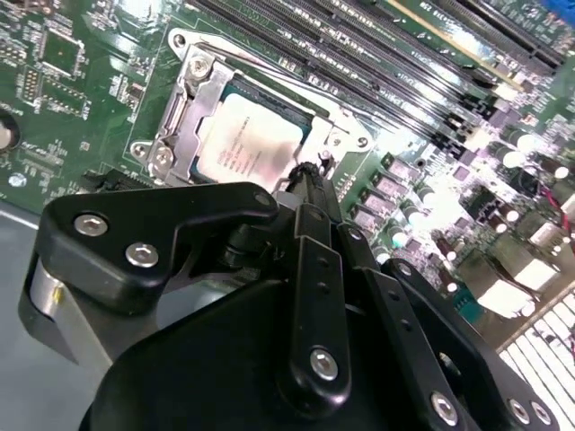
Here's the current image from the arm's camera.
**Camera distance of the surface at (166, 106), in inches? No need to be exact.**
6 in

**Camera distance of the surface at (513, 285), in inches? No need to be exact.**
7 in

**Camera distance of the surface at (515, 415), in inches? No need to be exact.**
3 in

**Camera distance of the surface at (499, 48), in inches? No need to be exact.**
6 in

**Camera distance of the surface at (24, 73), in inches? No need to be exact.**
6 in

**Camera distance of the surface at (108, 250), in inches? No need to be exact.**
3 in

